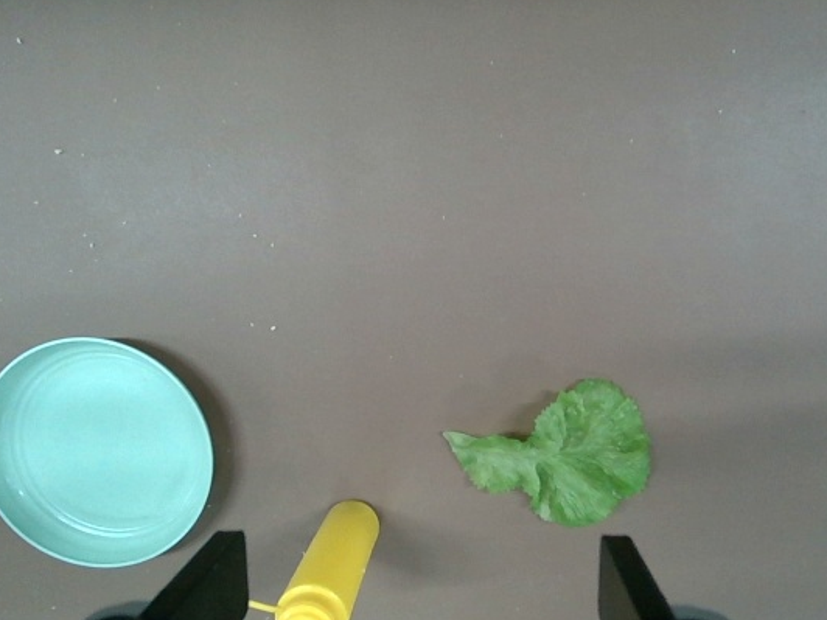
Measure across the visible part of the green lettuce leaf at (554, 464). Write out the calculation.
True span ≈ 14.3 cm
Edge pixels: (487, 490), (646, 430)
Span in pixels = √((646 − 487)² + (490 − 430)²) = 170 px
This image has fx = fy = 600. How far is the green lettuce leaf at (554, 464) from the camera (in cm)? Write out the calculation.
Depth = focal length × true span ÷ span in pixels = 600 × 14.3 ÷ 170 = 50.5 cm
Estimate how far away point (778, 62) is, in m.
0.47
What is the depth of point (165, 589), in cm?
12.1
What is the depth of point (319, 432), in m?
0.52
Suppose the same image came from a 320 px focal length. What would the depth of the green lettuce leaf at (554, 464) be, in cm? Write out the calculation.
Depth = focal length × true span ÷ span in pixels = 320 × 14.3 ÷ 170 = 26.9 cm
